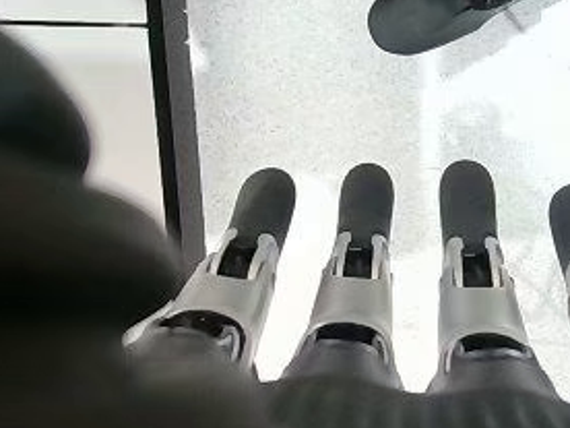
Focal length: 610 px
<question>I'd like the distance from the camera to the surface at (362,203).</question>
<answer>roughly 0.147 m</answer>
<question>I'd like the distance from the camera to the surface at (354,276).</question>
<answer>roughly 0.116 m</answer>
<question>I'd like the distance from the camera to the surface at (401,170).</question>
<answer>roughly 0.573 m</answer>
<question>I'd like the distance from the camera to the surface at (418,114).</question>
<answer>roughly 0.553 m</answer>
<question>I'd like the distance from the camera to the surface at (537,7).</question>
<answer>roughly 0.487 m</answer>
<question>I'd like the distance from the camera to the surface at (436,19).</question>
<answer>roughly 0.485 m</answer>
